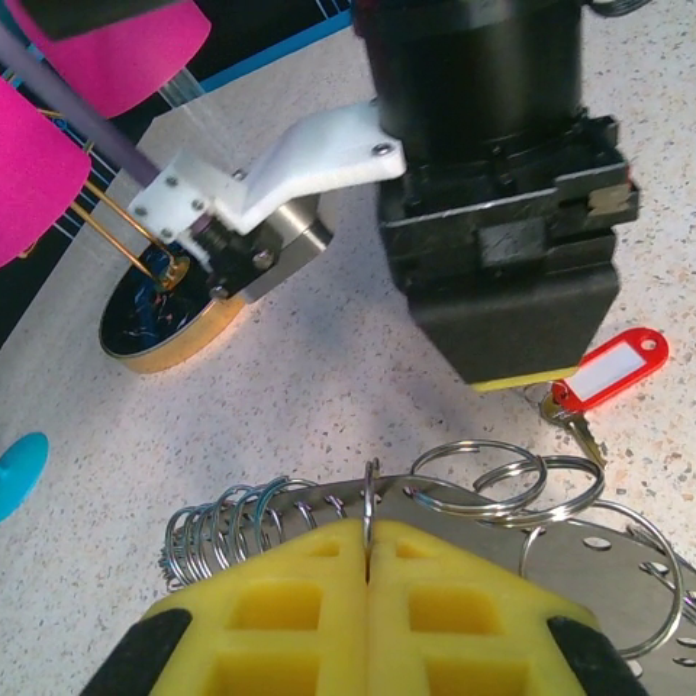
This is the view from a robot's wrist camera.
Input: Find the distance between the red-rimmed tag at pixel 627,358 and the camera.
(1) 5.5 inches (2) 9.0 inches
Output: (2)
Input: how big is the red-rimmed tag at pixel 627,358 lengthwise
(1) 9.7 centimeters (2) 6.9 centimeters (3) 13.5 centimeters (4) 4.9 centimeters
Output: (4)
